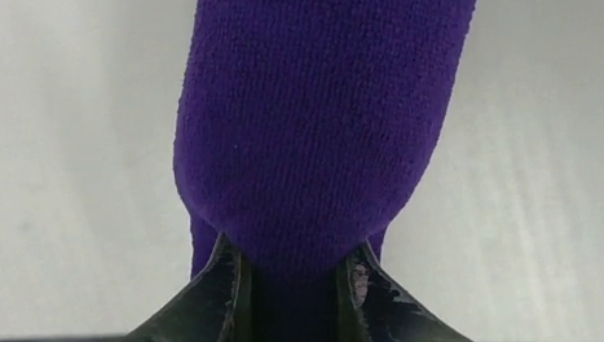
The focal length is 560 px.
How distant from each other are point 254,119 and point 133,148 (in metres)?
0.080

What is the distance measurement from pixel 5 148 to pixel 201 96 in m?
0.098

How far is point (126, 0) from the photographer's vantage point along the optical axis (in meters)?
0.161

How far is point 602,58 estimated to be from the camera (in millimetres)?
153

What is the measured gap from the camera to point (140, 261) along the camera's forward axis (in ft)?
0.574

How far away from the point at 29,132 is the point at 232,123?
0.098 metres

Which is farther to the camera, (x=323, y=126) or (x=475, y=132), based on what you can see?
(x=475, y=132)

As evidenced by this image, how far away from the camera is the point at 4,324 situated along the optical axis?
0.183 metres

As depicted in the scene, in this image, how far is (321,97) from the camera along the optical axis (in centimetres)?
9.7

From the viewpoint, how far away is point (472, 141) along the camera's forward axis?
0.159 m

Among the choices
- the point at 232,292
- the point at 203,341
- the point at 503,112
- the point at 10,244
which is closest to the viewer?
the point at 203,341

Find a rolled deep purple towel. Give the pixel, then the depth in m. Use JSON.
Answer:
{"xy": [333, 44], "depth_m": 0.096}

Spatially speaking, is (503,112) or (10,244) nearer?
(503,112)

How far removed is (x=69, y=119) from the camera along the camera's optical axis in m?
0.169

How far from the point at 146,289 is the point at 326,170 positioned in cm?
10.0

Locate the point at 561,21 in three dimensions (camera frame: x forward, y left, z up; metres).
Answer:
(0.152, -0.072, 0.041)

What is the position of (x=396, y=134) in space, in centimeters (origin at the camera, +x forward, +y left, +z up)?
(10.2, -1.7, 0.7)

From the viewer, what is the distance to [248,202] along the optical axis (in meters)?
0.104
